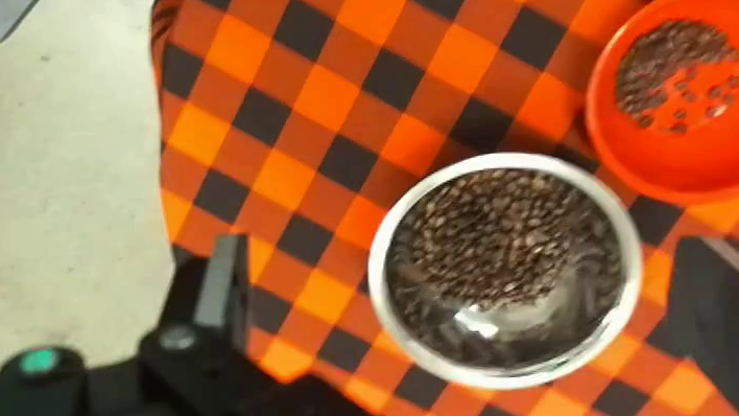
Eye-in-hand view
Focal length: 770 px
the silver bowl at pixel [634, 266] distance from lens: 0.58 m
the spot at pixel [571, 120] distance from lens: 0.62 m
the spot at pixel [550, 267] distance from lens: 0.64 m
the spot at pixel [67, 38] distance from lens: 1.29 m
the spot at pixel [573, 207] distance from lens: 0.61 m
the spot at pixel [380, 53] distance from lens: 0.60 m
